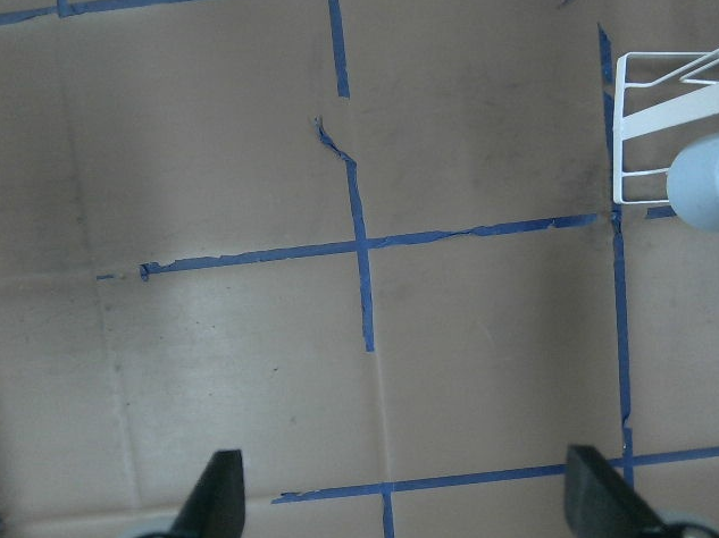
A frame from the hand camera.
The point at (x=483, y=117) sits 473 mm from the camera.
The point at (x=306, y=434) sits 508 mm from the camera.
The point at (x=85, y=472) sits 516 mm from the camera.
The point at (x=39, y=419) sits 510 mm from the camera.
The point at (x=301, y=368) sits 501 mm from the camera.
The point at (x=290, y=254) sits 489 mm from the camera.
